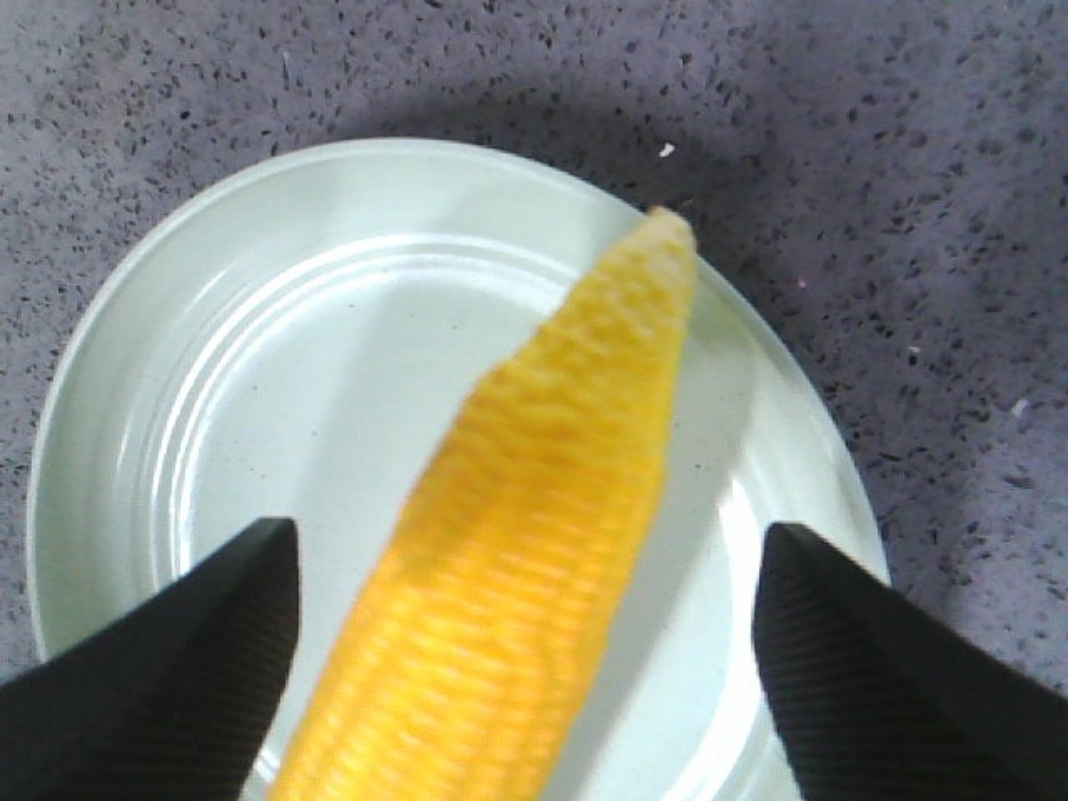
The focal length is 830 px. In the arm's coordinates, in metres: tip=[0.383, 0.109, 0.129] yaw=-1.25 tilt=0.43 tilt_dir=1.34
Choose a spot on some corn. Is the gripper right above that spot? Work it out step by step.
Corn: pixel (461, 668)
Spot straight below the gripper: (548, 565)
Gap right in the picture ≈ -0.012 m
Gap up in the picture ≈ -0.017 m
Picture right, in the arm's axes = (cos(yaw), sin(yaw)) = (cos(-1.25), sin(-1.25)) = (0.315, -0.949)
Picture up, in the arm's axes = (-sin(yaw), cos(yaw)) = (0.949, 0.315)
Move = gap right × picture right + gap up × picture up = -0.012 × (0.315, -0.949) + (-0.017) × (0.949, 0.315) = (-0.020, 0.006) m
Target = tip + move = (0.383, 0.109) + (-0.020, 0.006) = (0.363, 0.115) m
Distance to move = √((-0.020)² + 0.006²) = 0.021 m
Lined up (within 0.02 m)? 0.021 ≥ 0.02, so no
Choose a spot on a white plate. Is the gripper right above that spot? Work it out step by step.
White plate: pixel (276, 359)
Spot straight below the gripper: (548, 565)
Gap right in the picture ≈ -0.084 m
Gap up in the picture ≈ 0.021 m
Picture right, in the arm's axes = (cos(yaw), sin(yaw)) = (cos(-1.25), sin(-1.25)) = (0.315, -0.949)
Picture up, in the arm's axes = (-sin(yaw), cos(yaw)) = (0.949, 0.315)
Move = gap right × picture right + gap up × picture up = -0.084 × (0.315, -0.949) + 0.021 × (0.949, 0.315) = (-0.007, 0.086) m
Target = tip + move = (0.383, 0.109) + (-0.007, 0.086) = (0.376, 0.195) m
Distance to move = √((-0.007)² + 0.086²) = 0.086 m
Lined up (within 0.02 m)? 0.086 ≥ 0.02, so no
